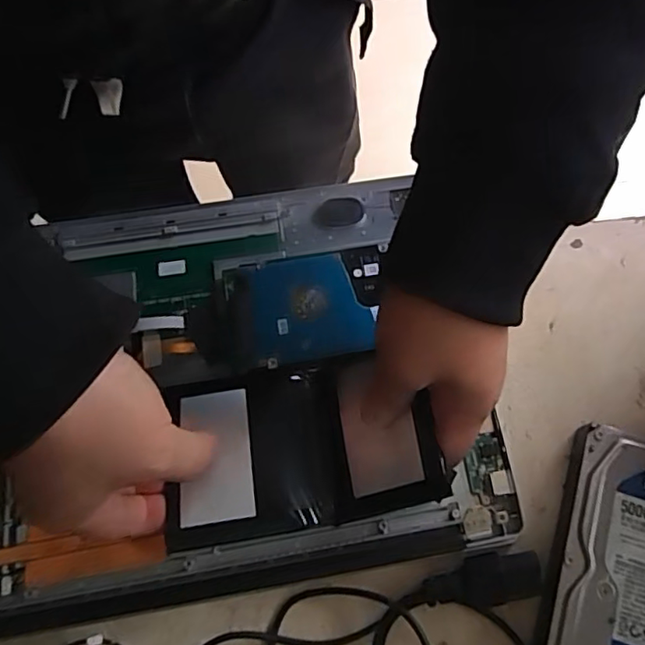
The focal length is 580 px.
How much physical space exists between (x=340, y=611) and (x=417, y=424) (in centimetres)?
10.9

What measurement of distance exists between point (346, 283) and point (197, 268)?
96mm

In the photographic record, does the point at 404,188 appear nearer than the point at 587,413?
No

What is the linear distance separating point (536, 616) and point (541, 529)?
0.04 meters

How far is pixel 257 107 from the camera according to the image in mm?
491

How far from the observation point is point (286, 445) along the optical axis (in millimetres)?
324

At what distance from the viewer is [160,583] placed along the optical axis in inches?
12.50

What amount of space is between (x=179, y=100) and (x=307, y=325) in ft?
0.74

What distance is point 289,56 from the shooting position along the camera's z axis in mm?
474

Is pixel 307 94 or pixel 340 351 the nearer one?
pixel 340 351

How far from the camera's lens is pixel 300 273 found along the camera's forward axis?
1.177 ft

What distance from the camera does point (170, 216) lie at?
382 mm

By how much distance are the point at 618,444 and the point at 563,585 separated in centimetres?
8.0

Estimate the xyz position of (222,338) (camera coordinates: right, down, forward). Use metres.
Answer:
(-0.058, 0.009, 0.354)

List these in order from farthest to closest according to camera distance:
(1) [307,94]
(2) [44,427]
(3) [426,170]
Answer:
1. (1) [307,94]
2. (3) [426,170]
3. (2) [44,427]

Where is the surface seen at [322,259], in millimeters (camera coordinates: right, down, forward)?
(1, -40, 361)

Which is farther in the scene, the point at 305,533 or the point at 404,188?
the point at 404,188

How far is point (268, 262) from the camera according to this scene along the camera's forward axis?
36.3cm

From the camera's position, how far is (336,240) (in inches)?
14.72

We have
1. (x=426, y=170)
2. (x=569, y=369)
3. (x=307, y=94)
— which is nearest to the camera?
(x=426, y=170)

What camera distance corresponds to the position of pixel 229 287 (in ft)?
1.19

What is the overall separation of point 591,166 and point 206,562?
268mm

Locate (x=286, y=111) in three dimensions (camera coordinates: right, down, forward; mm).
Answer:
(-31, -189, 517)
